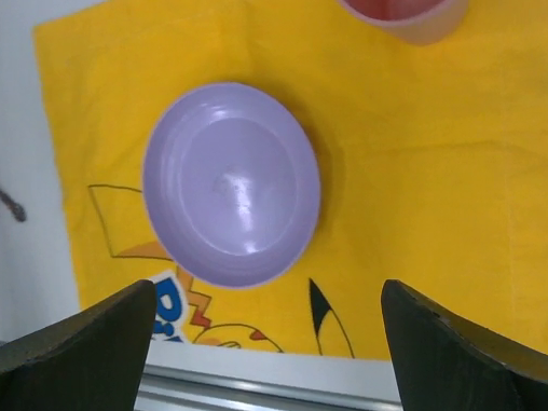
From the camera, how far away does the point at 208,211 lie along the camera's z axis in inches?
17.59

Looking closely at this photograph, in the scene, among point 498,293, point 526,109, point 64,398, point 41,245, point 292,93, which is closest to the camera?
point 64,398

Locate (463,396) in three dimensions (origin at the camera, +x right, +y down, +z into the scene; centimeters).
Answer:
(3.9, 3.9, 8.4)

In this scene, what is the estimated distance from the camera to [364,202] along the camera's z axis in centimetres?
37.9

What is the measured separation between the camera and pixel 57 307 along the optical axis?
1.904 feet

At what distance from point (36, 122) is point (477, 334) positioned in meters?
0.588

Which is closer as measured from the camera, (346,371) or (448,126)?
(448,126)

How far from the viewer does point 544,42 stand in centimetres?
30.8

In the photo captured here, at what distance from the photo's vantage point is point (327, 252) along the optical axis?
0.399m

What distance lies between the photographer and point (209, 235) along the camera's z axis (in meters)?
0.450

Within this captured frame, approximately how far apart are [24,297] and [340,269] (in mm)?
483

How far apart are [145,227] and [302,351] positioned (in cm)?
22.7

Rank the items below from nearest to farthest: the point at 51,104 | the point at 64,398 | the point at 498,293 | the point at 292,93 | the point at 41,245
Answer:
1. the point at 64,398
2. the point at 498,293
3. the point at 292,93
4. the point at 51,104
5. the point at 41,245

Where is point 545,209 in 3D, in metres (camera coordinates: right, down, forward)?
(0.208, 0.003, 0.320)

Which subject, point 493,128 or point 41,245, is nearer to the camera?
point 493,128

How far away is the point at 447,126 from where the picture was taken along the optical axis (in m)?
0.342

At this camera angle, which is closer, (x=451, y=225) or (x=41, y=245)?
(x=451, y=225)

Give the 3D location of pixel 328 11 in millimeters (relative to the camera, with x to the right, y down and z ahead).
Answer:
(47, -167, 371)

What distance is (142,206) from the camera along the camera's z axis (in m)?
0.488

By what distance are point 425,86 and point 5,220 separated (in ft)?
1.898

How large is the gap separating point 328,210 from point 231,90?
144 mm

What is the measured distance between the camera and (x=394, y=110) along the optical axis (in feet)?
1.174

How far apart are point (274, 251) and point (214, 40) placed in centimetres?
21.5
